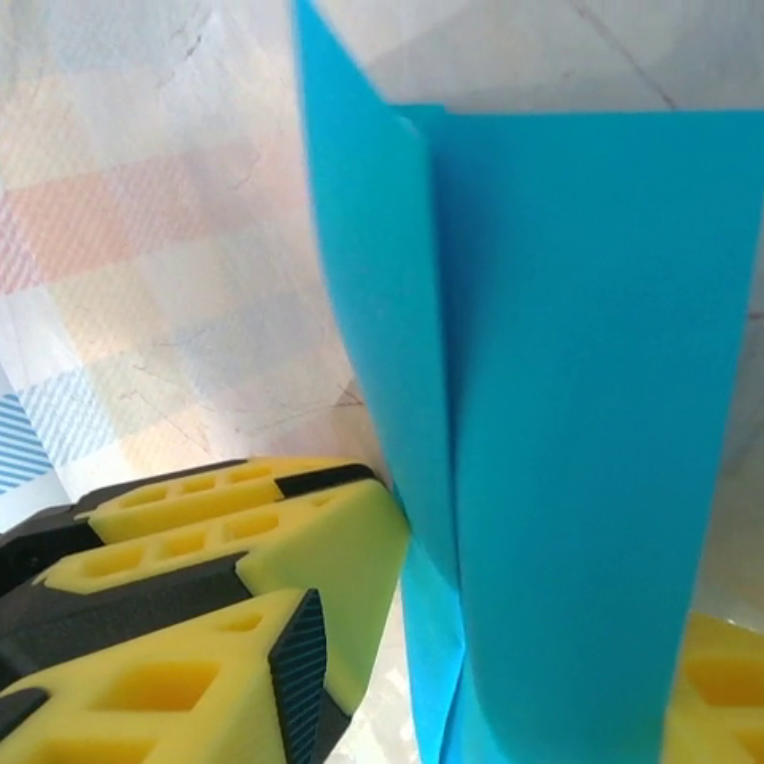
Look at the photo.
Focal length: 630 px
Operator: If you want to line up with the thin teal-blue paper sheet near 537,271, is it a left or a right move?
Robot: right
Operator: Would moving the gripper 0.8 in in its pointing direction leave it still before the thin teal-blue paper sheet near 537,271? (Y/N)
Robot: N
